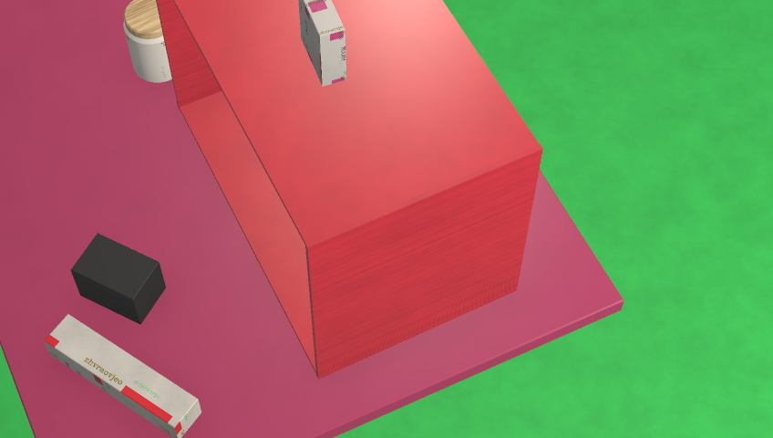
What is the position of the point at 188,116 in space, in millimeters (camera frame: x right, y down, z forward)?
(-274, -142, 1888)

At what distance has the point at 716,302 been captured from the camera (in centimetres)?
245.5

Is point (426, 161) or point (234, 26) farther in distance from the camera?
point (234, 26)

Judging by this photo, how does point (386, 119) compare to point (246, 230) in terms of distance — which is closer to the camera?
point (386, 119)

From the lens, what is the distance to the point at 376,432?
2320mm

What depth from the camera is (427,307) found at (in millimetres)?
1671

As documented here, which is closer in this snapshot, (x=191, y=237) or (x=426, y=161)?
(x=426, y=161)

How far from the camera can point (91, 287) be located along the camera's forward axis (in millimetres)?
1705

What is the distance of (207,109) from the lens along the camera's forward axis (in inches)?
74.57

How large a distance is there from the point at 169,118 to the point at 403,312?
0.476m

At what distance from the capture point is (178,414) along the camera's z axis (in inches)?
63.75

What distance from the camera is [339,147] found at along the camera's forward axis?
148.2 cm

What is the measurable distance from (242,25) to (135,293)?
36.0cm

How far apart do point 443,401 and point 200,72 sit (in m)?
0.792

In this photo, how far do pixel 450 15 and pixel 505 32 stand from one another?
47.87 inches

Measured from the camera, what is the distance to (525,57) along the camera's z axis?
274.1 cm

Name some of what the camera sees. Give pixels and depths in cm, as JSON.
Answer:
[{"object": "jar", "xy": [146, 41], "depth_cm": 184.5}]

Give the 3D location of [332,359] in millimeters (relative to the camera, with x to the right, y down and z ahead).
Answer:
(-66, 170, 1661)
